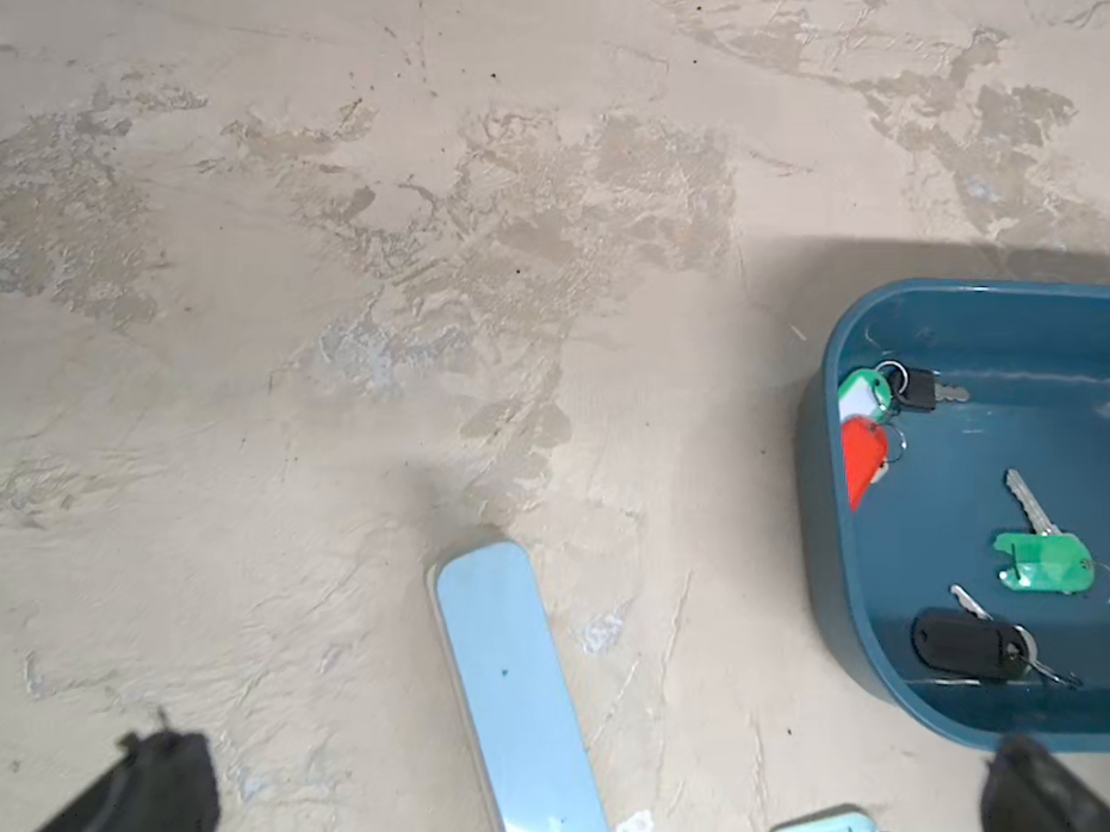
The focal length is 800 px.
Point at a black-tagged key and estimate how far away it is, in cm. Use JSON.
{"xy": [962, 646], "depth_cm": 33.9}
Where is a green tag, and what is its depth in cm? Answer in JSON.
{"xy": [1050, 566], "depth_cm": 35.4}
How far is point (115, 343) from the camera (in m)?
0.35
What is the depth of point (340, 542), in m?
0.33
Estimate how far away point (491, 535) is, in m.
0.34
